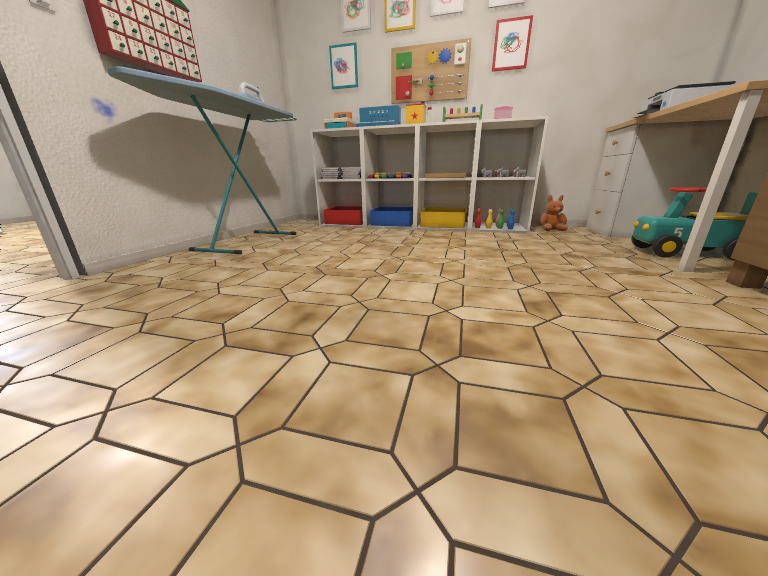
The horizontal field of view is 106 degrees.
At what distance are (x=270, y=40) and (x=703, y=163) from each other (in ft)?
11.030

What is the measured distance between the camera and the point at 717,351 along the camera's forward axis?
2.485ft

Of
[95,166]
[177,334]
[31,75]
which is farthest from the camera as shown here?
[95,166]

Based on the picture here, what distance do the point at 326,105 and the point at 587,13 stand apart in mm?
2092

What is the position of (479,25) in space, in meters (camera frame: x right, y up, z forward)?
(0.731, 2.008, 2.228)

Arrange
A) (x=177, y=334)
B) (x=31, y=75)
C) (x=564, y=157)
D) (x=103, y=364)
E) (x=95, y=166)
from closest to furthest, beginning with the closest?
(x=103, y=364) < (x=177, y=334) < (x=31, y=75) < (x=95, y=166) < (x=564, y=157)

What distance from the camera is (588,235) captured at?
2165mm

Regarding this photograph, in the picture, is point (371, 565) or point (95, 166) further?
point (95, 166)

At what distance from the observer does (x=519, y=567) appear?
1.142 ft

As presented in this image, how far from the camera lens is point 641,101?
2141 millimetres

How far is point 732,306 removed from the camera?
1.006m

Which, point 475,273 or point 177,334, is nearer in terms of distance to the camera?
point 177,334

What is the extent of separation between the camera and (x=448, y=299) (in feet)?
3.590

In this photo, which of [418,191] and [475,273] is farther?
[418,191]

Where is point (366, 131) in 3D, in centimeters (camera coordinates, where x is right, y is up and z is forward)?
(-14.4, 128.4, 238.9)

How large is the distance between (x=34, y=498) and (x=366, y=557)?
19.72 inches

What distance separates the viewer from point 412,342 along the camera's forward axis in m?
0.817

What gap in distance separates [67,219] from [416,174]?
81.50 inches

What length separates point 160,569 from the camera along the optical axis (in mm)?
351

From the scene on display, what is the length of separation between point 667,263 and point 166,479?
6.900 feet

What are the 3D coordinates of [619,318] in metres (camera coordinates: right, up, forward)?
(0.756, -0.098, 0.935)

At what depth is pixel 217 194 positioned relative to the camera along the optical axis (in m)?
2.123

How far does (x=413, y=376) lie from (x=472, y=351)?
193mm
